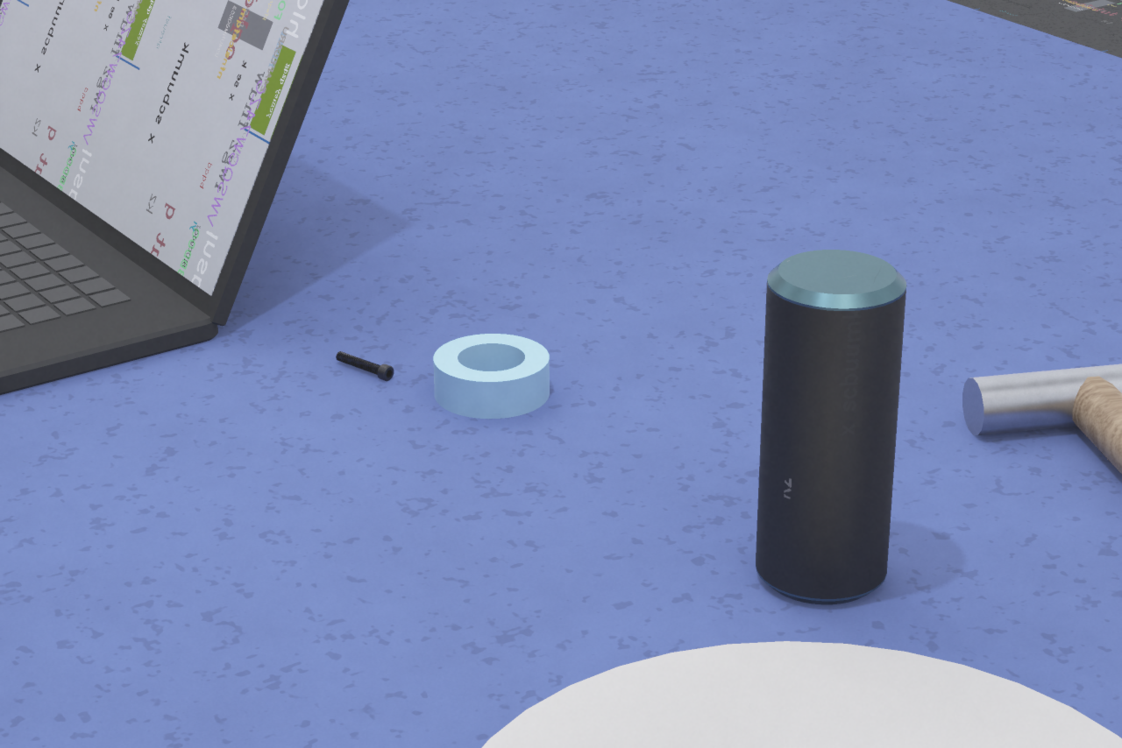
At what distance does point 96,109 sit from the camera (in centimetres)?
126.1

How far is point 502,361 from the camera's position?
109.1cm

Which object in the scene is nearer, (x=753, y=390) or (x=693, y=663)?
(x=693, y=663)

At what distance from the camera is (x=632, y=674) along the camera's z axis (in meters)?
0.832

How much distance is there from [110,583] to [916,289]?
0.479 meters

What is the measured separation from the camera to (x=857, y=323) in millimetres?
849

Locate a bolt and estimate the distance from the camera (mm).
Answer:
(366, 365), 1098 mm

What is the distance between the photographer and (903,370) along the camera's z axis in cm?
110.4

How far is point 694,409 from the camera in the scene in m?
1.065

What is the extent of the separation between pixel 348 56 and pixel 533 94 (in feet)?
0.504

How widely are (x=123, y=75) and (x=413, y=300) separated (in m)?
0.216

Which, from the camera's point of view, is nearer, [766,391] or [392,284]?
[766,391]

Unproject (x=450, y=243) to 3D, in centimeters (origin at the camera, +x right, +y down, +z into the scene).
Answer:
(-6.1, -7.2, 125.5)

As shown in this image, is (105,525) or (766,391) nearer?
(766,391)

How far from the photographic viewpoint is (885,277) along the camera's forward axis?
0.863 meters

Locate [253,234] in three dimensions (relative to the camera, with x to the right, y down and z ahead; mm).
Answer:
(-152, -69, 1128)

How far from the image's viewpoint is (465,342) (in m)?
1.089

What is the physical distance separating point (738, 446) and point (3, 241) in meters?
0.441
